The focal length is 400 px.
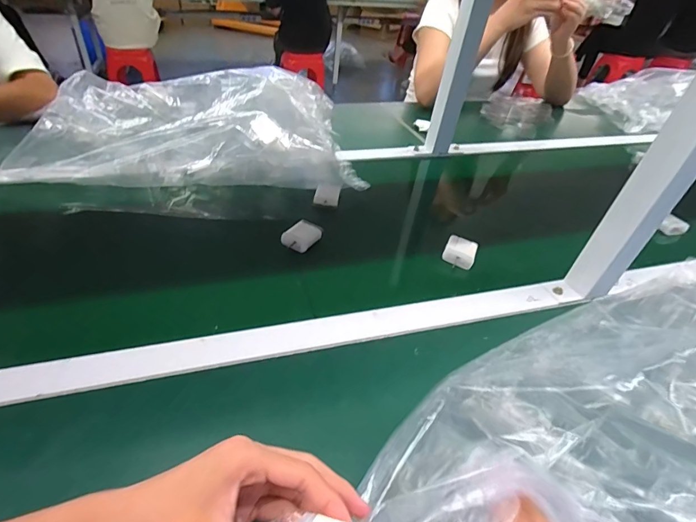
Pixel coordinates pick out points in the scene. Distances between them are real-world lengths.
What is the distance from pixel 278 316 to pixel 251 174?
1.003 feet

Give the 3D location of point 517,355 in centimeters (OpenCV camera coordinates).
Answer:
(17.9, 10.2, 44.5)

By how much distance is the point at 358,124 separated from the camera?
1.04 meters

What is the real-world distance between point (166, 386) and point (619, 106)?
1.38 metres

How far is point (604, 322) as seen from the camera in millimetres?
499

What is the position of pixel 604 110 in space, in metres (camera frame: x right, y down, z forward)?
(0.763, -0.454, 1.271)

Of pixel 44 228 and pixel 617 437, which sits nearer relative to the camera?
pixel 617 437

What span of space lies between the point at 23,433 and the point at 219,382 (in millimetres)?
173

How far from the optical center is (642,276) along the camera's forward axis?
627 mm

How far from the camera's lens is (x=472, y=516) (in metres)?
0.28

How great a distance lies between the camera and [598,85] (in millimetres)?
1363

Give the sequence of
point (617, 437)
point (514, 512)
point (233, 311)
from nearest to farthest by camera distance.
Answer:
point (514, 512), point (617, 437), point (233, 311)

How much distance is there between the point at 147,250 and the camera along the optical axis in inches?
29.91

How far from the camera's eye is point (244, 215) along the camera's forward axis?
2.536ft

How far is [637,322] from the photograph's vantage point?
49.6 centimetres

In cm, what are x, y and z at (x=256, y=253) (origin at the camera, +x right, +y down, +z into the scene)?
(-18.9, -1.4, 79.6)

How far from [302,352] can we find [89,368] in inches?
8.72

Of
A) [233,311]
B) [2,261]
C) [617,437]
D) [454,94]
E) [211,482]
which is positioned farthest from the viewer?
[454,94]

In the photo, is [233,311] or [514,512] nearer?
[514,512]

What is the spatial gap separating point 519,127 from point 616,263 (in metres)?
0.65

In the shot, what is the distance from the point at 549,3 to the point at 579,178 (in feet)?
1.52

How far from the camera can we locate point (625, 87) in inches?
51.47
